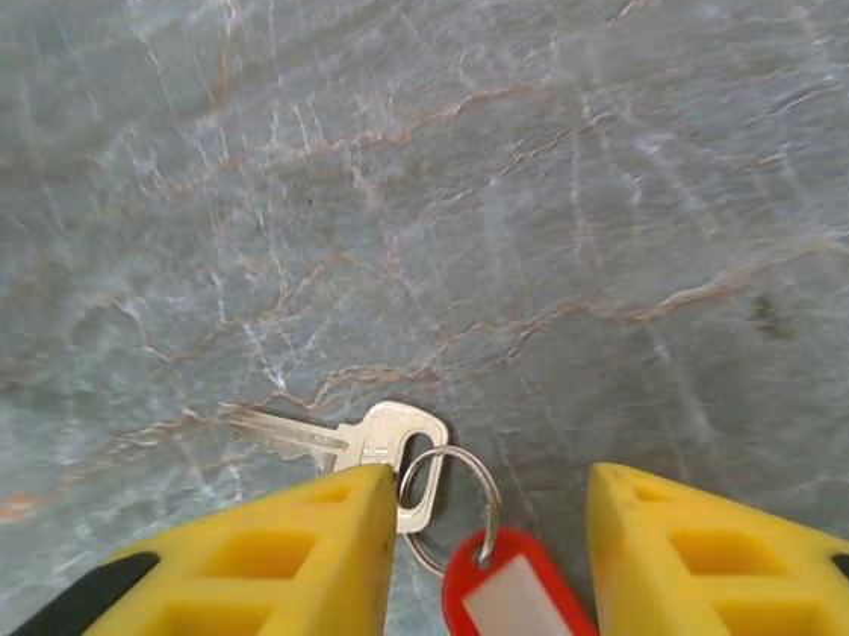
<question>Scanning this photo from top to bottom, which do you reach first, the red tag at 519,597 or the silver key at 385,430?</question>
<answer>the silver key</answer>
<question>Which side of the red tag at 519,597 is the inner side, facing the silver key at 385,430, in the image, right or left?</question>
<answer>left</answer>
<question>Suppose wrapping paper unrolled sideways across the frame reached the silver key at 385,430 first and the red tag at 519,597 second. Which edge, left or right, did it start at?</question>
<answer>left</answer>
